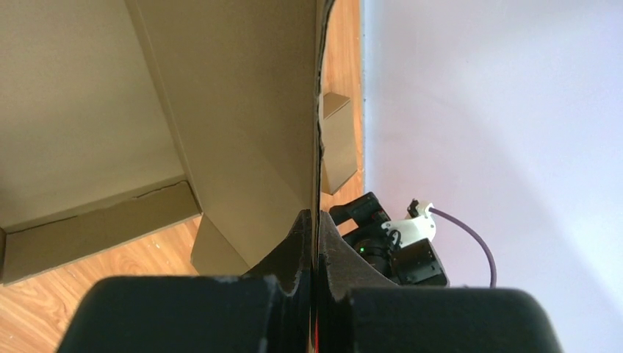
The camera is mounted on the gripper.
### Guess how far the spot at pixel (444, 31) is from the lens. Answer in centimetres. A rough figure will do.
54 cm

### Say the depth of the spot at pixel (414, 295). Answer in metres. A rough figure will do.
0.03 m

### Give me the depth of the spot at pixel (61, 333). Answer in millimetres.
395 mm

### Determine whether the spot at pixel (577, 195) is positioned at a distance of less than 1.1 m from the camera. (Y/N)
Y

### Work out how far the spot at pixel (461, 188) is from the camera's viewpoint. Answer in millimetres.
685 mm

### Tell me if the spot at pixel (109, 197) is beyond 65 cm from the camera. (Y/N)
N

